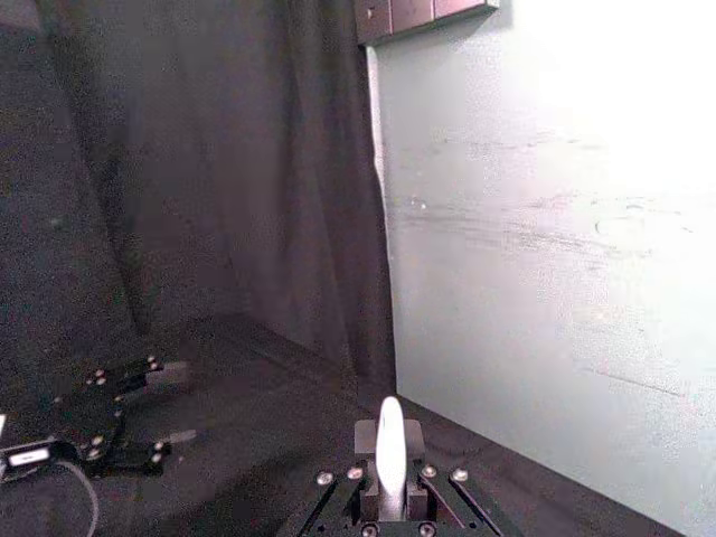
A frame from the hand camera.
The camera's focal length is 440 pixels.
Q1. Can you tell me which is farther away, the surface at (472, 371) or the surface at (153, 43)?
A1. The surface at (472, 371)

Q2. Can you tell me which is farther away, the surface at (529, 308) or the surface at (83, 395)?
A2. The surface at (529, 308)

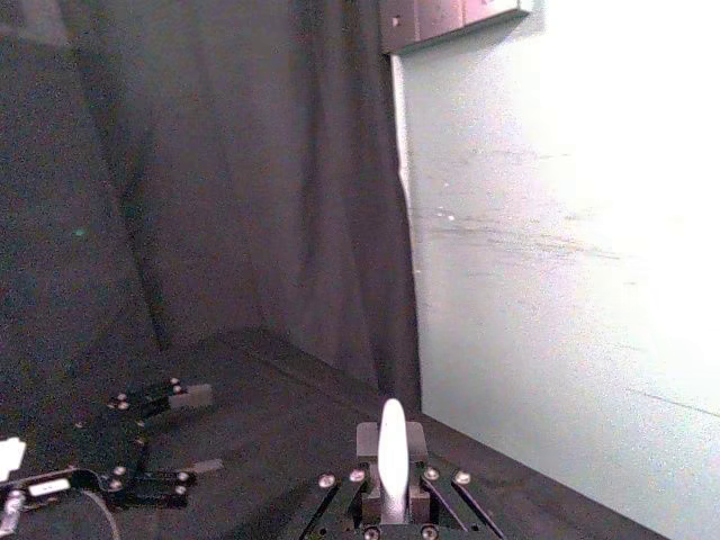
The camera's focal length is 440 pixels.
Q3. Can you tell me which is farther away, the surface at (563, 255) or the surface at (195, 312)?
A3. The surface at (195, 312)

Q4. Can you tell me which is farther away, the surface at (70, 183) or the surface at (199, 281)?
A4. The surface at (199, 281)

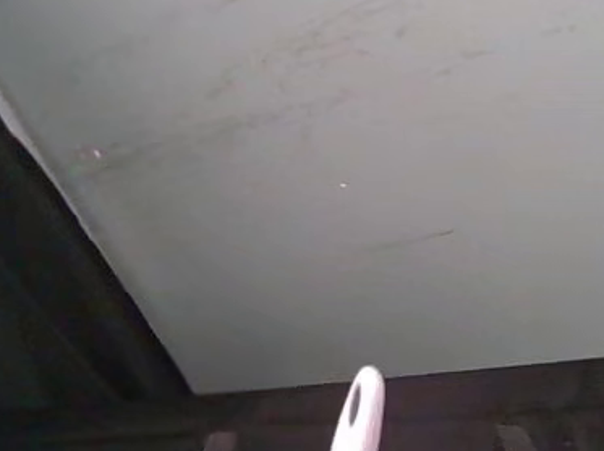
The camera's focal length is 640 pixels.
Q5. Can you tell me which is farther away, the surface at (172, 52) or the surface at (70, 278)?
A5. The surface at (70, 278)

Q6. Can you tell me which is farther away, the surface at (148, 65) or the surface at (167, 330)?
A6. The surface at (167, 330)

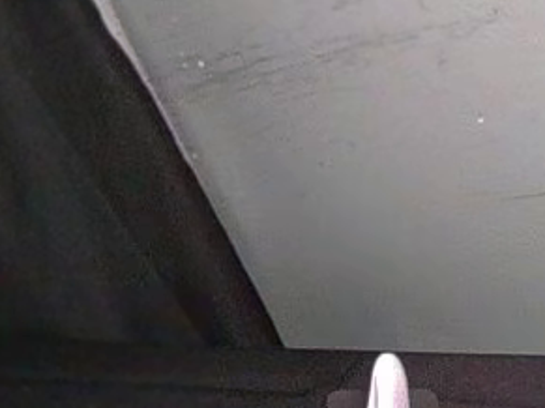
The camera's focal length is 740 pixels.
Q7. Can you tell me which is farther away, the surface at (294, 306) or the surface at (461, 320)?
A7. The surface at (294, 306)

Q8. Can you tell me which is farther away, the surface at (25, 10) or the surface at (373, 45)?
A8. The surface at (25, 10)

